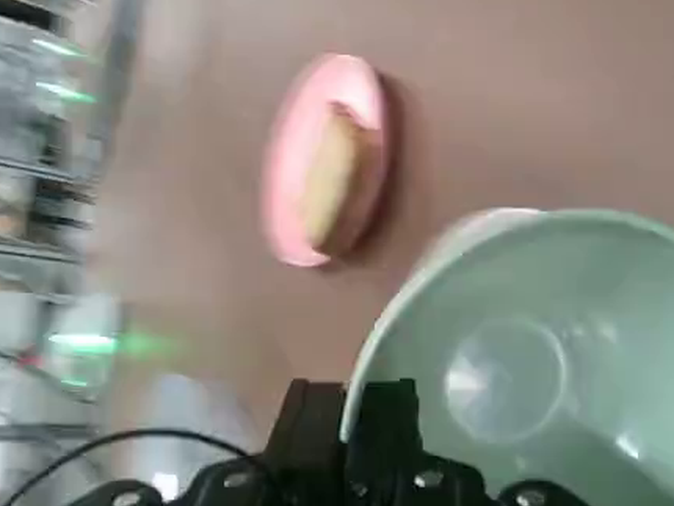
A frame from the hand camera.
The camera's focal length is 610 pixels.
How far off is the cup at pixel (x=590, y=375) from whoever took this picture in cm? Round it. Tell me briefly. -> About 17 centimetres from the camera.
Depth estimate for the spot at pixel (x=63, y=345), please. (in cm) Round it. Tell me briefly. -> Close to 121 centimetres.
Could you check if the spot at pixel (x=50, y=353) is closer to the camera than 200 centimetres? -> yes
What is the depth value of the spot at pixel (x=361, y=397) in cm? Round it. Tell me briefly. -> 14 centimetres, roughly.
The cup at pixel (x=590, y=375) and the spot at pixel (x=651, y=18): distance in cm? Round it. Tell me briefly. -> Around 23 centimetres.
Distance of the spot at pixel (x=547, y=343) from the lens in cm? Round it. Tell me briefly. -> 17 centimetres from the camera.
